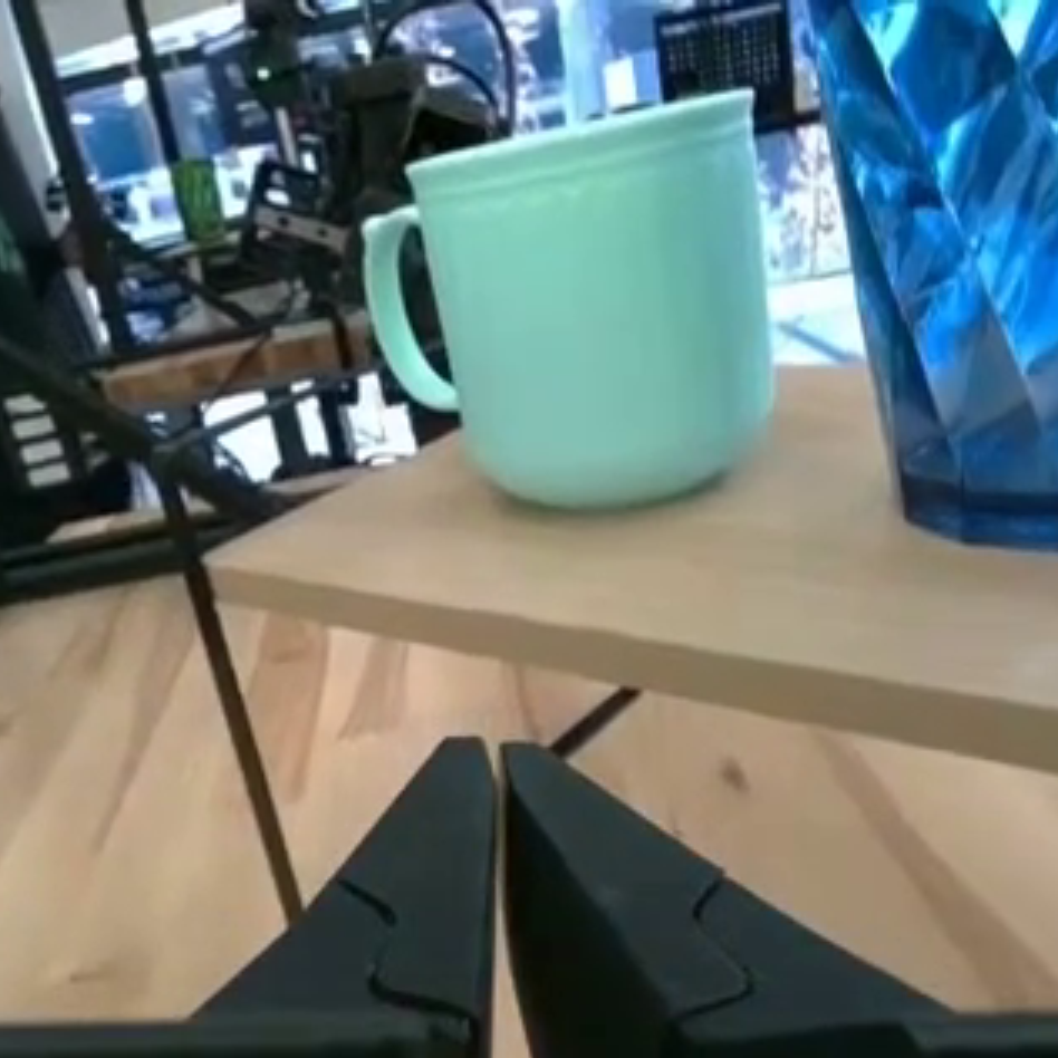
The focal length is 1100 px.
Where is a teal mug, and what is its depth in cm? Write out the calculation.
Pixel: (594, 219)
Opposite edges: (545, 136), (619, 504)
Apparent span = sqrt((619 - 545)**2 + (504 - 136)**2) = 375 px
True span ~ 8.5 cm
Distance = focal length * true span / apparent span = 1100 * 8.5 / 375 = 24.9 cm
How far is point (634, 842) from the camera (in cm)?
8.2
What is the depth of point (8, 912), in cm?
43.2
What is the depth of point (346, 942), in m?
0.07
